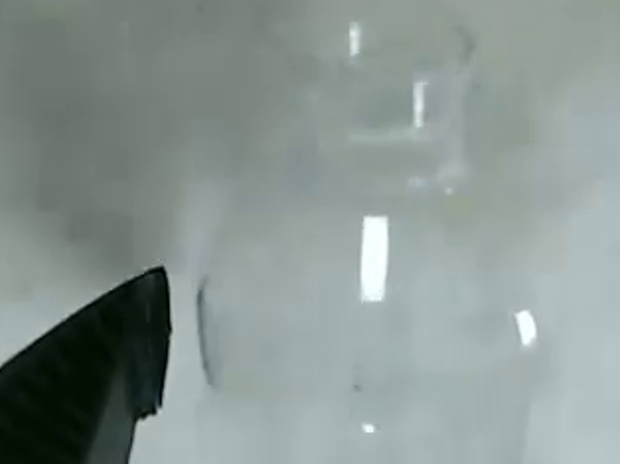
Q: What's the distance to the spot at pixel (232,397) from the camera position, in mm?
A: ~142 mm
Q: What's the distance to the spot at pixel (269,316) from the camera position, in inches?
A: ~5 in
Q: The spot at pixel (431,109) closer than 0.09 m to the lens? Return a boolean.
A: false
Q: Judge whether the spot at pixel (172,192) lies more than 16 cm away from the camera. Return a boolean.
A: false
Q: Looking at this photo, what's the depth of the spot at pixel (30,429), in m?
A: ~0.10 m
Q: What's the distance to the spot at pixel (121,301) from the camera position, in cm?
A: ~12 cm
